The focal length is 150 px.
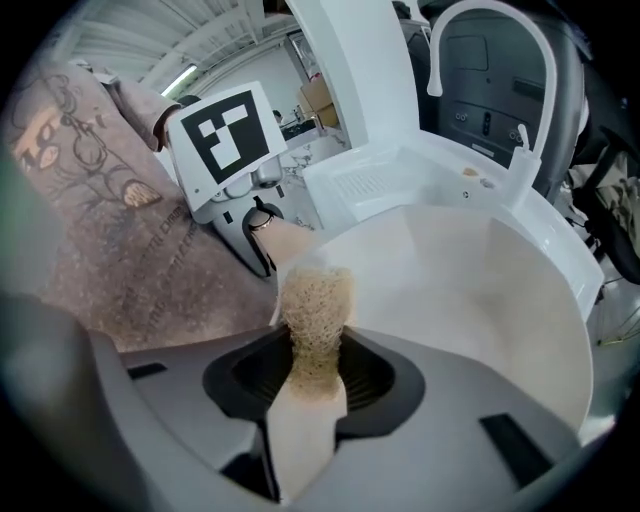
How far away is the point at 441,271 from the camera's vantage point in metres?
0.162

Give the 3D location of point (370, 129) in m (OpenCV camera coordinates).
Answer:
(0.186, -0.437, 0.433)

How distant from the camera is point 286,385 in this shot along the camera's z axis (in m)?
0.103

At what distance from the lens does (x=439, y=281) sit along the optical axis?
0.161m

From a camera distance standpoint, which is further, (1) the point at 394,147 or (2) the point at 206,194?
(1) the point at 394,147

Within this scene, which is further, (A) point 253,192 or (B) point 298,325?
(A) point 253,192

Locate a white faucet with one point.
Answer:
[549, 88]

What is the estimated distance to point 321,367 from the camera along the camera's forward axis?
9.6cm

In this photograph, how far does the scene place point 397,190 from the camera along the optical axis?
0.369m

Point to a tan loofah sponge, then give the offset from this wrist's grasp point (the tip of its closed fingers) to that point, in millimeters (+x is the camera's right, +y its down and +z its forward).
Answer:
(314, 306), offset (5, -18, -12)

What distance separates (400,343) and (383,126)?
645 millimetres

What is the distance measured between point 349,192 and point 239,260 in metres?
0.336

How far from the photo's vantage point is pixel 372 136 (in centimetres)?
45.1

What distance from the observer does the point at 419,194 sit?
35.7 cm

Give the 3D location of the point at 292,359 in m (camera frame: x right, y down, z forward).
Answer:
(-0.019, 0.081, 0.099)

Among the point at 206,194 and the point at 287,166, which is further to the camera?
the point at 287,166

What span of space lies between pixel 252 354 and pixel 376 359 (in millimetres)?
62

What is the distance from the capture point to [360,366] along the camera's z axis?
75 millimetres

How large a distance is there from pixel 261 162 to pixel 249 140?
22mm
